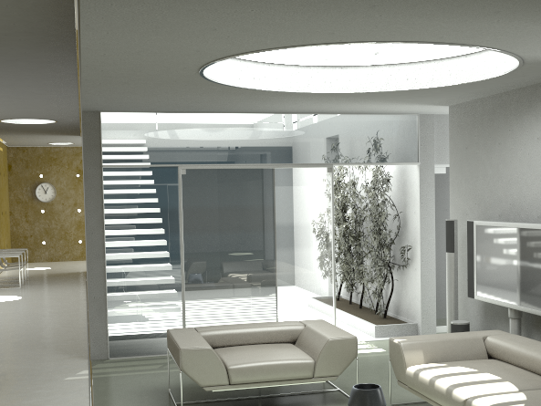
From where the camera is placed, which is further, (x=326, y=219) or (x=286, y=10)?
(x=326, y=219)

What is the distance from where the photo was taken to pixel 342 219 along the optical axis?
11.8 m

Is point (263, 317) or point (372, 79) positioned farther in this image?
point (263, 317)

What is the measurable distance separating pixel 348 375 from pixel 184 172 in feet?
9.60

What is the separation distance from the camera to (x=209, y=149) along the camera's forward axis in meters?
9.15

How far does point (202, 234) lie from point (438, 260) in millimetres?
3000

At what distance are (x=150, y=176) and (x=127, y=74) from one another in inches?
110

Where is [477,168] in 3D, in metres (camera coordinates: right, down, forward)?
(2.13, -0.36, 8.25)

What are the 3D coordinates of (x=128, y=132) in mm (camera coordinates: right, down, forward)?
(-1548, -762, 8952)

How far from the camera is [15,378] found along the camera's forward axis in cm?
806

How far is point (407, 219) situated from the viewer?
10.1m

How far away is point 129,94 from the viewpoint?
24.6ft

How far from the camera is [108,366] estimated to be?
8.51 meters

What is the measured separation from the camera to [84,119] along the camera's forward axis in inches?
348

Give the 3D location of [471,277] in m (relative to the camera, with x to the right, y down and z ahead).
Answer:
(1.99, 0.74, 7.93)

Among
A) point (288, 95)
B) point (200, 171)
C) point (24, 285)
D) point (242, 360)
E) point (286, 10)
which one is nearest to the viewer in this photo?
point (286, 10)

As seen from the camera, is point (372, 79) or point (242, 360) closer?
point (242, 360)

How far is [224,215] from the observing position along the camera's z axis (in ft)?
30.0

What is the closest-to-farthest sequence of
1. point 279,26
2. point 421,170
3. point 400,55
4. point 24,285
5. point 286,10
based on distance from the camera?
point 286,10 < point 279,26 < point 400,55 < point 421,170 < point 24,285

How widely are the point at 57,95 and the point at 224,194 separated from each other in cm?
430

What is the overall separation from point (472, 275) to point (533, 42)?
3.26m

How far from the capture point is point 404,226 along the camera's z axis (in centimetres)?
1019

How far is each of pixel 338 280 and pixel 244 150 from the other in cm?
492
